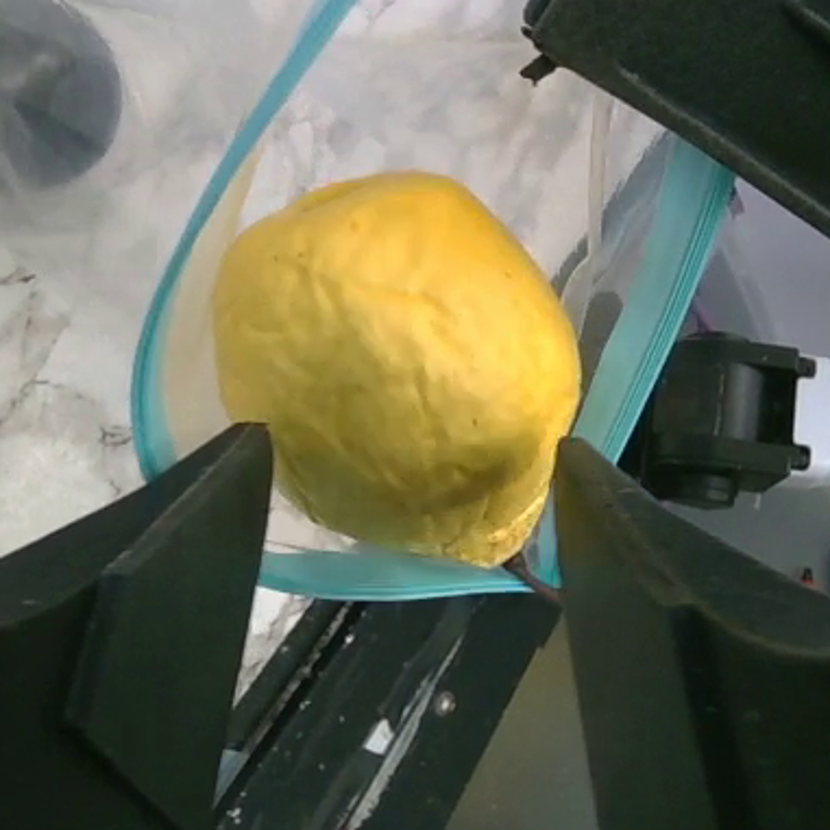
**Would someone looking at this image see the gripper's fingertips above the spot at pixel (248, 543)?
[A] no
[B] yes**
[B] yes

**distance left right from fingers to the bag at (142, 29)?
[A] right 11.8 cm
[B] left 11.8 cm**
[B] left 11.8 cm

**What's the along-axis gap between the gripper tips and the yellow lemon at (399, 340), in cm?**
1.0 cm

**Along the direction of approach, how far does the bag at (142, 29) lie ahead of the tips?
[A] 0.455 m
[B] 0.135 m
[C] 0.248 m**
[C] 0.248 m

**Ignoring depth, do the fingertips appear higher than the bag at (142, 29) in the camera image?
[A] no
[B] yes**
[A] no

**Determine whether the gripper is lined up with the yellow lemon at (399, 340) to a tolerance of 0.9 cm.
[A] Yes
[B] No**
[B] No

